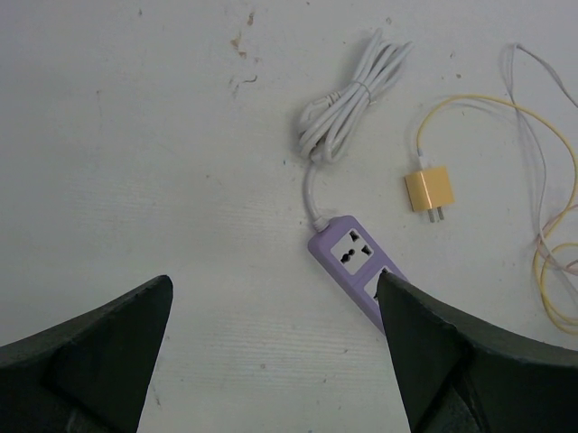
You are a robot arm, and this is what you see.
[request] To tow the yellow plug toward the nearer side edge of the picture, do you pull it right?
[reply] yes
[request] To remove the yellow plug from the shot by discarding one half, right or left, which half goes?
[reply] right
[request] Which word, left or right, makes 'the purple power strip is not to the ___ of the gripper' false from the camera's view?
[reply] right
